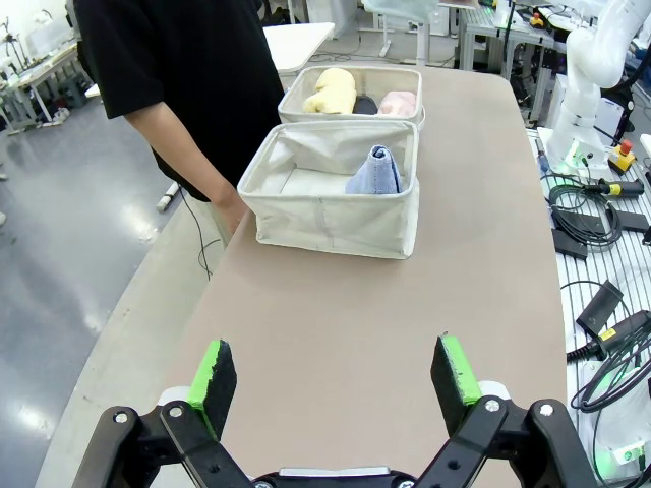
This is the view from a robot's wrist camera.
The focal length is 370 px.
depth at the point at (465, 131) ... 824 mm.
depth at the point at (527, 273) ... 558 mm.
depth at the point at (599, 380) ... 521 mm.
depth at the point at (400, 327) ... 528 mm.
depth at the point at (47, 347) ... 1565 mm.
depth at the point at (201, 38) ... 594 mm.
